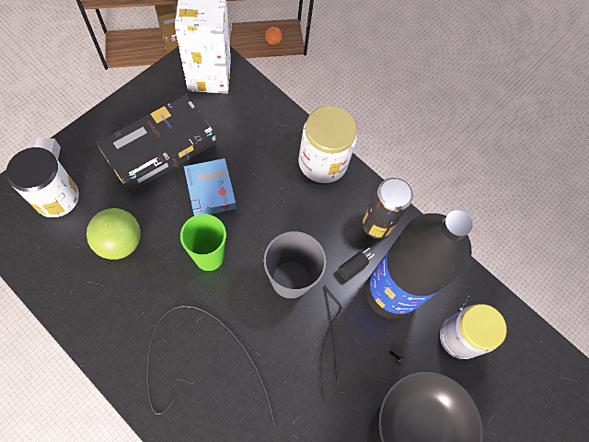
What's the z-distance of the cup at [204, 240] from the camera? A rough figure will do.
Answer: Roughly 86 centimeters.
I want the one farther from the camera, the plug at [354, 264] or the spot at [111, 89].
Answer: The spot at [111, 89].
Work out how far the spot at [535, 180] is from the camera's viewpoint. A rough figure will do.
Answer: Roughly 196 centimeters.
Find which of the spot at [301, 54] and the spot at [145, 154] lies farther from the camera.
Answer: The spot at [301, 54].
Along the viewing direction, how far away is the spot at [299, 170]? A rough figure will do.
Answer: Roughly 94 centimeters.
Could you estimate how far the spot at [324, 164] is from the camera? A rough figure will do.
Answer: Roughly 86 centimeters.
